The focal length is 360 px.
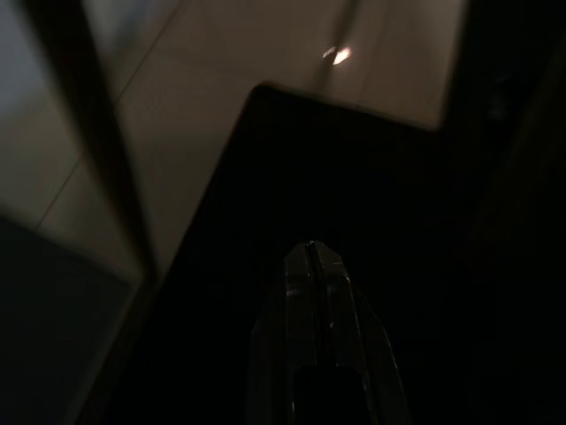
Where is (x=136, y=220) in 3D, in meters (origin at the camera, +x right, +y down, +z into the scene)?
(-0.214, 0.013, 0.520)

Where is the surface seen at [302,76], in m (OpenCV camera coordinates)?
(0.054, -0.344, 0.889)

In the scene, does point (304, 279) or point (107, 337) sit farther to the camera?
point (107, 337)

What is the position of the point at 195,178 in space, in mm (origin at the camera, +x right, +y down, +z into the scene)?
(-190, -76, 786)

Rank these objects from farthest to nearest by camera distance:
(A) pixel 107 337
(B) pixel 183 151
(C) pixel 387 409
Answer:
(B) pixel 183 151 → (A) pixel 107 337 → (C) pixel 387 409

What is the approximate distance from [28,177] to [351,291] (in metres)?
0.948

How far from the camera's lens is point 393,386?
65 mm

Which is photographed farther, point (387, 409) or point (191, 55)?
point (191, 55)

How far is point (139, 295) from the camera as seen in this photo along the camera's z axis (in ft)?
2.137

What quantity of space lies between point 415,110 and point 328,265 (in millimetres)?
864

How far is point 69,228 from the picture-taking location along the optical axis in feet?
2.490

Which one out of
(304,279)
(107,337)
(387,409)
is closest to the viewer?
(387,409)

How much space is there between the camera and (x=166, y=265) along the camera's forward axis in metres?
0.697

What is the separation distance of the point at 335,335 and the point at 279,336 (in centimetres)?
1.2

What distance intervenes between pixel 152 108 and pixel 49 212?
335mm

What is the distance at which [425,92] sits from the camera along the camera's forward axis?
86.9 centimetres

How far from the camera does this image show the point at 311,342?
0.230ft

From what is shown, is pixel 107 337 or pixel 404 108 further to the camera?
pixel 404 108

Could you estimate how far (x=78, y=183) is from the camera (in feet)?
2.627

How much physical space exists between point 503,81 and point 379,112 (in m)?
0.340

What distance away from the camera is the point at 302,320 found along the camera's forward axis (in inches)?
2.92

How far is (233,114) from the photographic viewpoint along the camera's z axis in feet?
2.777
